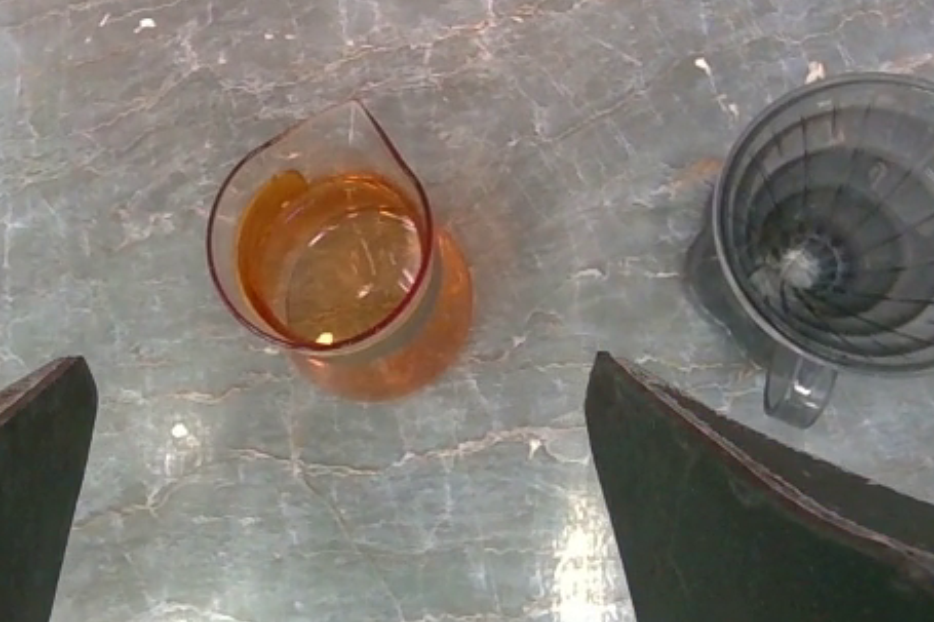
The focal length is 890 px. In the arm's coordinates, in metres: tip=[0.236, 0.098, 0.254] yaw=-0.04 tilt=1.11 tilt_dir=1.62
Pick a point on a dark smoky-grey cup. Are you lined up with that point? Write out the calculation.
Dark smoky-grey cup: pixel (879, 222)
Going straight down, the gripper lands at: (443, 436)
Error right in the image ≈ 0.175 m
Error up in the image ≈ 0.076 m
Image right, in the arm's axes = (cos(yaw), sin(yaw)) = (cos(-0.04), sin(-0.04)) = (0.999, -0.040)
Image up, in the arm's axes = (-sin(yaw), cos(yaw)) = (0.040, 0.999)
Move = error right · image right + error up · image up = 0.175 · (0.999, -0.040) + 0.076 · (0.040, 0.999) = (0.178, 0.069) m
Goal = tip + move = (0.236, 0.098) + (0.178, 0.069) = (0.414, 0.167) m
Distance to move = √(0.178² + 0.069²) = 0.191 m
Lined up (within 0.02 m)? 0.191 ≥ 0.02, so no
